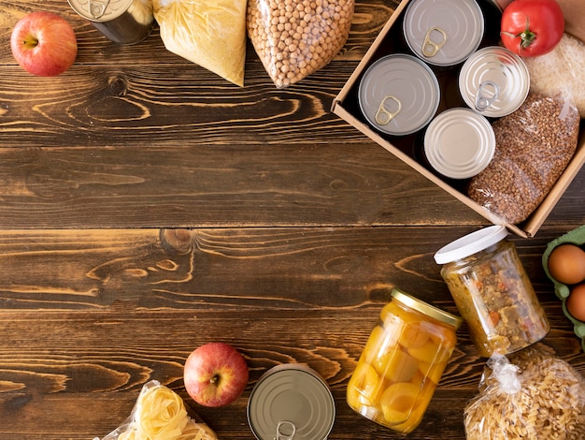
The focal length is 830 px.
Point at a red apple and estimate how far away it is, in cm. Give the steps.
Pixel: (44, 44)
Opposite edges: (16, 24), (72, 63)
Size in pixels = √((72 − 16)² + (63 − 24)²) = 68 px
Physical size ≈ 7.5 cm
Depth = focal length × physical size / size in pixels = 830 × 7.5 / 68 = 91.5 cm
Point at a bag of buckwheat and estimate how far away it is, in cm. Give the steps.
Pixel: (527, 155)
Opposite edges: (492, 212), (567, 93)
Size in pixels = √((567 − 492)² + (212 − 93)²) = 141 px
Physical size ≈ 14.8 cm
Depth = focal length × physical size / size in pixels = 830 × 14.8 / 141 = 87.1 cm
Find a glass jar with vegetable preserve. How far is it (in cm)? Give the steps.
Pixel: (403, 362)
Opposite edges: (377, 420), (429, 304)
Size in pixels = √((429 − 377)² + (420 − 304)²) = 127 px
Physical size ≈ 13.5 cm
Depth = focal length × physical size / size in pixels = 830 × 13.5 / 127 = 88.2 cm
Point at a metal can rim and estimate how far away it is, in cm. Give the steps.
Pixel: (428, 78)
Opposite edges: (358, 101), (439, 86)
Size in pixels = √((439 − 358)² + (101 − 86)²) = 82 px
Physical size ≈ 8.7 cm
Depth = focal length × physical size / size in pixels = 830 × 8.7 / 82 = 88.1 cm
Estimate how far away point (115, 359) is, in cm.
95.5
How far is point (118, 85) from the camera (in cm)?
95.1
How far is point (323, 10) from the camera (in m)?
0.886
